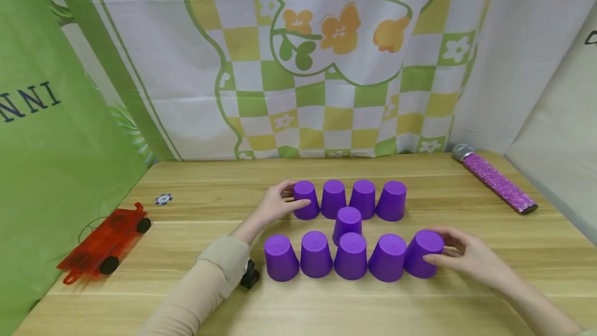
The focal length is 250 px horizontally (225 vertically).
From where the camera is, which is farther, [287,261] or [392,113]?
[392,113]

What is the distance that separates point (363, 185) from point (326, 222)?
12.5 centimetres

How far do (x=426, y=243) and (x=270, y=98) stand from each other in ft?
1.49

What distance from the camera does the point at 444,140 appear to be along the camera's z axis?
2.241 feet

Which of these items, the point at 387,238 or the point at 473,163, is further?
the point at 473,163

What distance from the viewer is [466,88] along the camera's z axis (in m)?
0.59

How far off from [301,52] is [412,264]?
48.6cm

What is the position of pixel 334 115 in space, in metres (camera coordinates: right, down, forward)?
(0.089, -0.143, 0.613)

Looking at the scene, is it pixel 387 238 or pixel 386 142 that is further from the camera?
pixel 386 142

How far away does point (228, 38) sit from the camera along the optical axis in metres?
0.54

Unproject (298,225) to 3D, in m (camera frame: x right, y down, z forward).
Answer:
(0.000, 0.140, 0.560)

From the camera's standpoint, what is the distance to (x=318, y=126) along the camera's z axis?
652 mm

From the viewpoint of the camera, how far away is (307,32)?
0.47 meters

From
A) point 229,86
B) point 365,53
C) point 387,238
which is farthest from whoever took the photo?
point 229,86

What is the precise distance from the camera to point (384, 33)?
1.540 ft

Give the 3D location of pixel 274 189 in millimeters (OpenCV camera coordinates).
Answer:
(-48, 47, 517)

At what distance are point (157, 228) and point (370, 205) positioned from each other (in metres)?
0.48

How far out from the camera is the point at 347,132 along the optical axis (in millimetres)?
646

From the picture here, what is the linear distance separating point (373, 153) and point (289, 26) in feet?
1.36

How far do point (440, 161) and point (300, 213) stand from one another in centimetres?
41.4

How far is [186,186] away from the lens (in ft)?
2.25

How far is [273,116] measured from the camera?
0.63 m

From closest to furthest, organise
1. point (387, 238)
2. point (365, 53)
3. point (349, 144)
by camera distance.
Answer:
point (387, 238)
point (365, 53)
point (349, 144)
